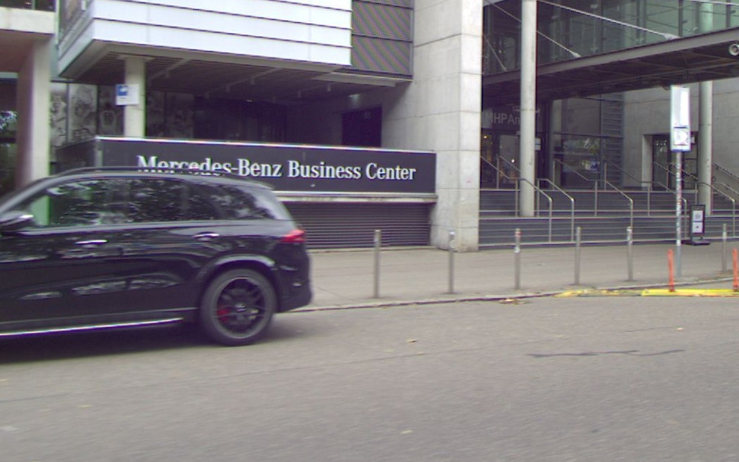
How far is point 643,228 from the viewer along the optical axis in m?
22.1

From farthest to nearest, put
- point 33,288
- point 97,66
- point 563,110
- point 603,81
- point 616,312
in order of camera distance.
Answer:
point 563,110 → point 603,81 → point 97,66 → point 616,312 → point 33,288

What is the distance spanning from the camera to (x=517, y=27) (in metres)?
20.9

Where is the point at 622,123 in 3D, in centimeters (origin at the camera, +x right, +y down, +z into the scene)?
(1091, -442, 3163)

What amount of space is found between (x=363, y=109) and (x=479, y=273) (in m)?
10.2

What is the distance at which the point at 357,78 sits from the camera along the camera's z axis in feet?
64.9

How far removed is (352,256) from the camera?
15.6 meters

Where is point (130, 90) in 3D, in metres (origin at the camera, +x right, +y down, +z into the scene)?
(-5.07, -2.88, 15.89)

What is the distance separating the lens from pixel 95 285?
7334mm

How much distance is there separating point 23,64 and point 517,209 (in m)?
13.0

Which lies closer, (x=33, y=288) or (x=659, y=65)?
(x=33, y=288)

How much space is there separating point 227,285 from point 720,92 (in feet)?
82.3

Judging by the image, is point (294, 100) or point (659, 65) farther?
point (294, 100)

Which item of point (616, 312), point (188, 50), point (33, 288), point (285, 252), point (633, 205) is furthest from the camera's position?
point (633, 205)

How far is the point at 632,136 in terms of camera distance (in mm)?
31293

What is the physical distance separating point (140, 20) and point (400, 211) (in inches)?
297

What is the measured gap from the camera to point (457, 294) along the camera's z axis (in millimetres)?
11839

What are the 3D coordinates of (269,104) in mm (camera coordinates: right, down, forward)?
(-3552, -4351, 26704)

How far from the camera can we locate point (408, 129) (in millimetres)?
19774

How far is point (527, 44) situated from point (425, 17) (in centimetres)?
361

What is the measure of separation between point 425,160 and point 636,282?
736 cm

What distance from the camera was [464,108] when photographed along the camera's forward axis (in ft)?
59.0
